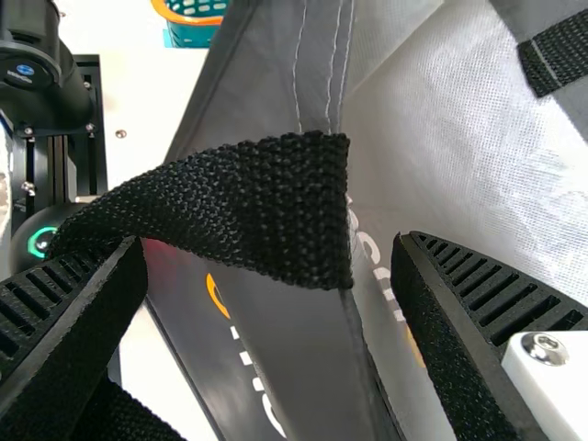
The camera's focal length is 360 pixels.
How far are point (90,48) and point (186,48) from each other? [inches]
5.3 inches

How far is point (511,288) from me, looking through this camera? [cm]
8.1 centimetres

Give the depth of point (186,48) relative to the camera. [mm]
561 millimetres

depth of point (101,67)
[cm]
50.9 centimetres

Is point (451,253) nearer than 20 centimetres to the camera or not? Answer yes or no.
yes

